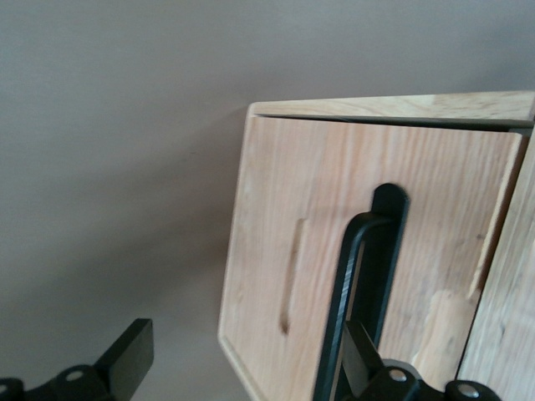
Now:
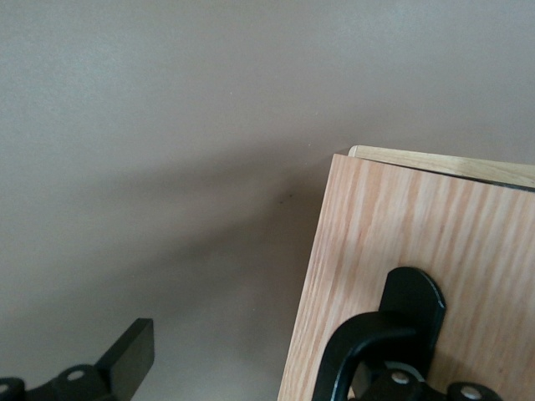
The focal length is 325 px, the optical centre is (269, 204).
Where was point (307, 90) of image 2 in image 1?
[199, 49]
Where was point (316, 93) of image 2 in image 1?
[209, 52]
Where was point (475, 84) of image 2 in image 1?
[366, 46]
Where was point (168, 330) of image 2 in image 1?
[80, 292]
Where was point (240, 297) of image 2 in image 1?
[154, 256]
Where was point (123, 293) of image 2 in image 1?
[24, 258]
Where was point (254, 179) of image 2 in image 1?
[154, 137]
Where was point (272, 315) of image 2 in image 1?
[190, 272]
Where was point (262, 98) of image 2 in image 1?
[152, 56]
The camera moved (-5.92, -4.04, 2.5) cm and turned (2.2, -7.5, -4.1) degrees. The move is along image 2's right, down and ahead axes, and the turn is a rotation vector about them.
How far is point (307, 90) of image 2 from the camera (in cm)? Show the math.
Match in image 1: (199, 49)
Lens distortion: small
Without the rotation = (199, 49) rotated by (-2.2, 7.5, 4.1) degrees = (254, 64)
Parallax in x = 254 - 307 = -53 px
Pixels from centre = 254 - 269 = -15 px
Depth = (focal length * move right - pixels from centre * move ahead) / parallax = (325 * (-5.92) - (-15) * 2.5) / (-53) = (-1924 - (-37.5)) / (-53) = -1886.5 / (-53) = 35.6 cm
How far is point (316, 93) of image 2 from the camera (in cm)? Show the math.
Match in image 1: (209, 52)
Lens distortion: small
Without the rotation = (209, 52) rotated by (-2.2, 7.5, 4.1) degrees = (263, 67)
Parallax in x = 263 - 316 = -53 px
Pixels from centre = 263 - 269 = -6 px
Depth = (focal length * move right - pixels from centre * move ahead) / parallax = (325 * (-5.92) - (-6) * 2.5) / (-53) = (-1924 - (-15)) / (-53) = -1909 / (-53) = 36.0 cm
